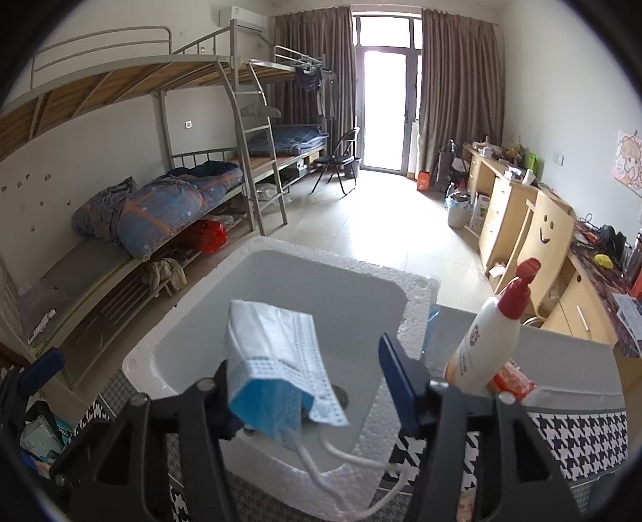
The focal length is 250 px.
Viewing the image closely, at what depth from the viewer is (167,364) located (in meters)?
0.136

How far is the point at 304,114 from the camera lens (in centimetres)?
308.6

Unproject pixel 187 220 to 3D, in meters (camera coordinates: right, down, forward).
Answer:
(-0.716, -0.284, 1.162)

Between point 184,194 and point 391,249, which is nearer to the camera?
point 184,194

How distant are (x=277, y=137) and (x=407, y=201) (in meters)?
1.859

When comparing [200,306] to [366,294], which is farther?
[366,294]

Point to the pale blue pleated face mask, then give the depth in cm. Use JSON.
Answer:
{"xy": [277, 361], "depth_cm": 8.0}

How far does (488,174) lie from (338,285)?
2.363 meters

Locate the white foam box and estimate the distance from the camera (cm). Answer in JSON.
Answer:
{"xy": [280, 264], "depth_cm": 21.7}

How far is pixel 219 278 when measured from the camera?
18.3 centimetres

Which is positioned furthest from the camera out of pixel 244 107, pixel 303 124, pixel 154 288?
pixel 303 124

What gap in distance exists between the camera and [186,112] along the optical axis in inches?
73.88

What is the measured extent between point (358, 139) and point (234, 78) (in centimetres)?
231.3

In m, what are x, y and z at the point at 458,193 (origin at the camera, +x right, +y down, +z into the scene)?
(1.294, -0.754, 1.979)

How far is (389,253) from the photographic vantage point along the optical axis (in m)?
1.802

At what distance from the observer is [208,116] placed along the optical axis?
7.172 ft

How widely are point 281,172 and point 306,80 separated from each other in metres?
1.160

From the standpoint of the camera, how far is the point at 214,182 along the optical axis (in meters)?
1.450

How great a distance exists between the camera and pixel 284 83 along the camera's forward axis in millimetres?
2859

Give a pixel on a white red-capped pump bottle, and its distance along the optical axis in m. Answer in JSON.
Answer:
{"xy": [487, 337], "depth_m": 0.179}
